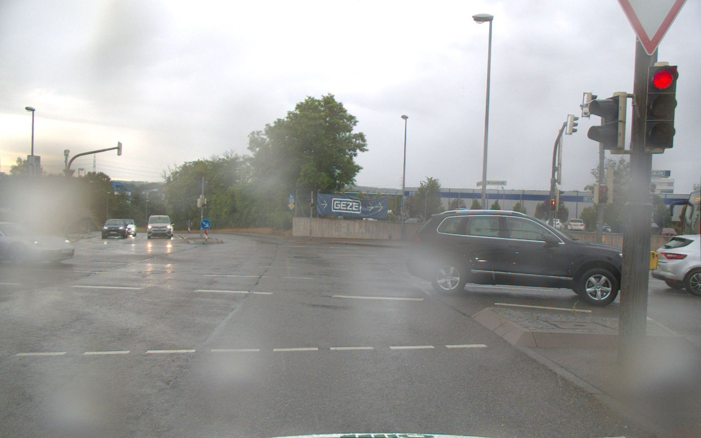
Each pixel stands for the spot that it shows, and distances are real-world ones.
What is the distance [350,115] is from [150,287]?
1522 inches

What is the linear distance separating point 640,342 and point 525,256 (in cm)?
552

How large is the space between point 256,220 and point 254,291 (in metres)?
56.9

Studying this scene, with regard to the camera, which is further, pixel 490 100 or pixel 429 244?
pixel 490 100

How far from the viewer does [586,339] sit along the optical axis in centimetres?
741

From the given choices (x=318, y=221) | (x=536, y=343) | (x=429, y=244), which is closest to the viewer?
(x=536, y=343)

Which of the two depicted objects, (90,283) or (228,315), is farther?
(90,283)

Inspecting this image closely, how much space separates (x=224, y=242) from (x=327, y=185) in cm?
1355

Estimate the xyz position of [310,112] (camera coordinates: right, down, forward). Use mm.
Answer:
(-3725, -8006, 48358)

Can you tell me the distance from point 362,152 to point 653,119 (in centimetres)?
4482

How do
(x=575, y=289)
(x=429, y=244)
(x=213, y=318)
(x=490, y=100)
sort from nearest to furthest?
(x=213, y=318) < (x=575, y=289) < (x=429, y=244) < (x=490, y=100)

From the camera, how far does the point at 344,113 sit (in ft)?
162

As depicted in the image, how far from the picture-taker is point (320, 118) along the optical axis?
154 ft

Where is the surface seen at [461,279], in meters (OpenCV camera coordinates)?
(2.18, 1.27, 12.18)

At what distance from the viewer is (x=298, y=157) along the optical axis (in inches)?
2098

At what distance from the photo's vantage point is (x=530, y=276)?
38.5ft

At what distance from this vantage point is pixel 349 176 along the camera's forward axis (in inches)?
1954

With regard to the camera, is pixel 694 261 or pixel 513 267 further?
pixel 694 261

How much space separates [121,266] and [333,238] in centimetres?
2495

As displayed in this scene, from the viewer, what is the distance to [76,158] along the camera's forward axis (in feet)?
136

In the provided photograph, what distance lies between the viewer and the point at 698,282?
1411 centimetres

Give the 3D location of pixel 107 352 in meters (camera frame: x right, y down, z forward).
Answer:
(-2.81, 1.47, 6.68)

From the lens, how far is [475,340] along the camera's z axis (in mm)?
7364
